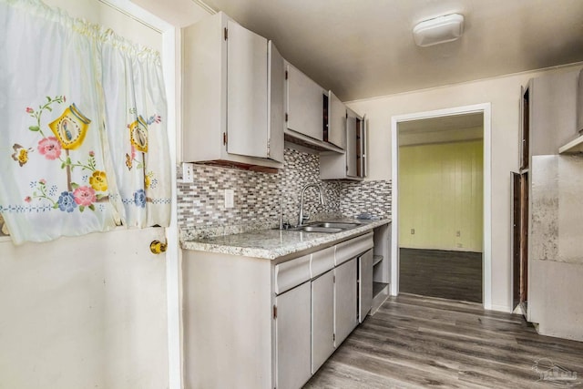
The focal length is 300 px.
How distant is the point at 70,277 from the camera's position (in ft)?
4.11

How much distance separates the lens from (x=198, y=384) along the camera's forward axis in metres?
1.66

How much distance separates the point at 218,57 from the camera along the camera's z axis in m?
1.59

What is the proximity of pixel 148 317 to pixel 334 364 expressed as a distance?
1241 mm

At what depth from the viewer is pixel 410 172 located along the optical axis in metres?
6.69

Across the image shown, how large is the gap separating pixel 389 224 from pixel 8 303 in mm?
3209

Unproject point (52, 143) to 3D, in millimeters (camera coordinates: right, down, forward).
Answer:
(-933, -199, 1174)

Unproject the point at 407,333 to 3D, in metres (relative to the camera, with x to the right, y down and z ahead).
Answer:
(0.96, 1.15, 2.48)

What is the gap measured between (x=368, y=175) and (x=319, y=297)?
218 centimetres

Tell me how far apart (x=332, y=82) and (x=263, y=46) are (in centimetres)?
146

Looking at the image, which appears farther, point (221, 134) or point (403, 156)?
point (403, 156)

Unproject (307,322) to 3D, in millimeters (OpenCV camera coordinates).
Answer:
(91, 731, 1711)

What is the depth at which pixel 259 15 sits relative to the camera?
1946 millimetres

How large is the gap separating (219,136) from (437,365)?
2034 mm

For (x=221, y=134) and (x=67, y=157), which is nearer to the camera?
(x=67, y=157)

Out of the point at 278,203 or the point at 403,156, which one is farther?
the point at 403,156

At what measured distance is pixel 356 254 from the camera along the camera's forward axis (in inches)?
94.7

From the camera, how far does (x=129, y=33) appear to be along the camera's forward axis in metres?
1.47

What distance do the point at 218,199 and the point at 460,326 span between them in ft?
7.75

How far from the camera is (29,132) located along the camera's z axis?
3.64 feet

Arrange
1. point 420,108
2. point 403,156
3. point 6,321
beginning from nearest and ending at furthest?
point 6,321, point 420,108, point 403,156

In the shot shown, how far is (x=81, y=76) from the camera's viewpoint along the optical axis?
126cm

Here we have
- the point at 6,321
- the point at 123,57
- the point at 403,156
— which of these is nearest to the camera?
the point at 6,321
